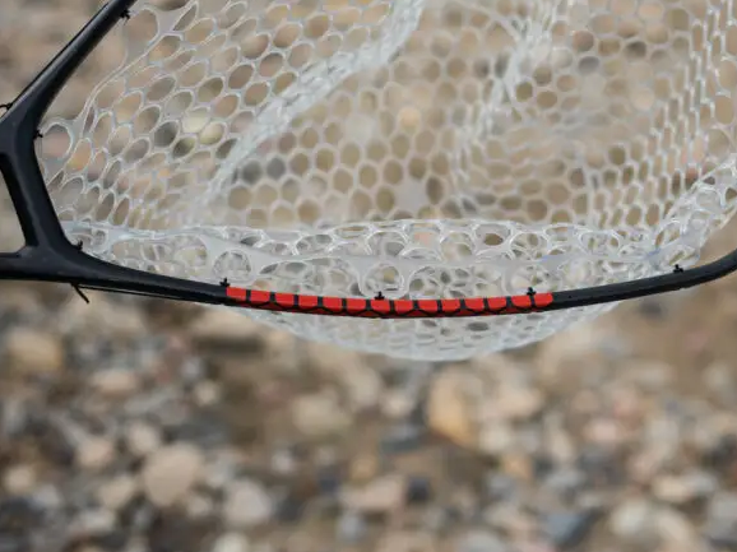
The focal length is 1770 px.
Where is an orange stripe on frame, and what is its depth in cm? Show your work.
Location: (389, 305)
Edge pixels: (227, 300), (548, 305)
Apparent size = √((548 − 227)² + (305 − 300)²) = 321 px
True size ≈ 15.1 cm
Distance from the camera = focal length × true size / apparent size = 1770 × 15.1 / 321 = 83.3 cm
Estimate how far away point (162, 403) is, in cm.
120.4
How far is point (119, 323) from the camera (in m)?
1.239
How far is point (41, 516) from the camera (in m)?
1.146
